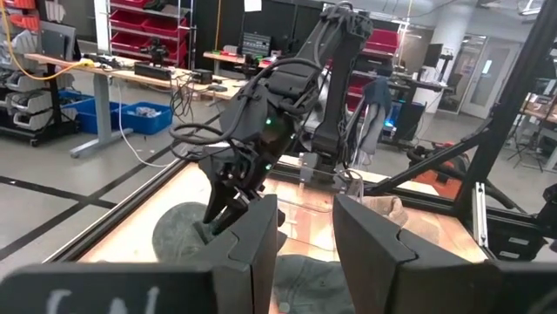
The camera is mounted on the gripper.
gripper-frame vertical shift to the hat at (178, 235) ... 21.0 centimeters down
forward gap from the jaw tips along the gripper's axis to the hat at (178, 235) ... 28.3 centimeters
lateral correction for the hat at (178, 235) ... left
